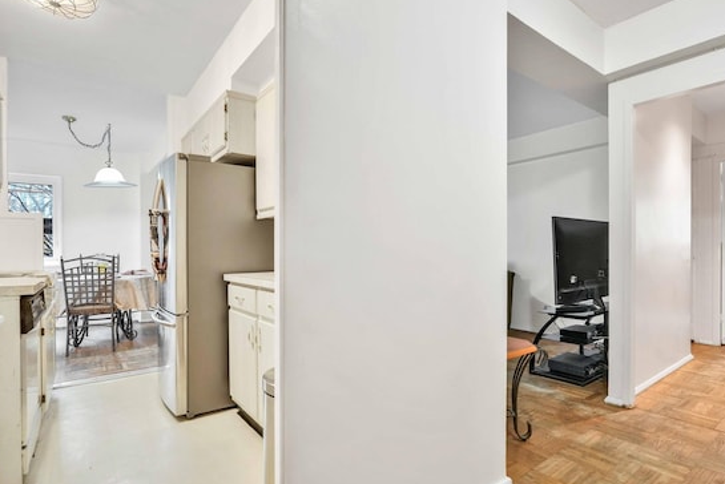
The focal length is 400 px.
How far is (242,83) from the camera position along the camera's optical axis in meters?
2.77

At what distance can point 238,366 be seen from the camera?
244 cm

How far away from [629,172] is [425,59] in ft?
6.70

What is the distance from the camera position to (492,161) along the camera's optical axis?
1.65 m

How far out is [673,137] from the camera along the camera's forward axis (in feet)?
10.9

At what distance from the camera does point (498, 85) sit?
168 cm

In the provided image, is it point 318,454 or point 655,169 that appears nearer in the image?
point 318,454

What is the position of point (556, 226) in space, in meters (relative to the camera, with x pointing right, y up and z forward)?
(1.32, 0.10, 2.74)

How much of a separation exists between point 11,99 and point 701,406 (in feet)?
20.3

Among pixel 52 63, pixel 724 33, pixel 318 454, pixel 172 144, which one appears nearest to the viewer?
pixel 318 454

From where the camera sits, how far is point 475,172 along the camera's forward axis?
1583mm

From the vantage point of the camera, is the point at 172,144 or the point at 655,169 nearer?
the point at 655,169

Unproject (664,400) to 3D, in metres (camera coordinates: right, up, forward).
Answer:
(2.09, -1.10, 2.80)

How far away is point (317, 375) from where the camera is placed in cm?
113

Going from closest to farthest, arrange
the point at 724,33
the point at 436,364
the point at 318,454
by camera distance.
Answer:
1. the point at 318,454
2. the point at 436,364
3. the point at 724,33

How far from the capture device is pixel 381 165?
50.5 inches

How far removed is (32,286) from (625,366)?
11.3ft

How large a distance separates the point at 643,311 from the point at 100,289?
4889 millimetres

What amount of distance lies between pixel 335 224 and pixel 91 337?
4.80 meters

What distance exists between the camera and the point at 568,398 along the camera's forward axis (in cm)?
287

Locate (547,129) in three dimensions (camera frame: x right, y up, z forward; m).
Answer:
(2.19, 1.33, 4.78)

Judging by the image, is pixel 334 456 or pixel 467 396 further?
pixel 467 396

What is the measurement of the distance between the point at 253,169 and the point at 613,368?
9.33ft
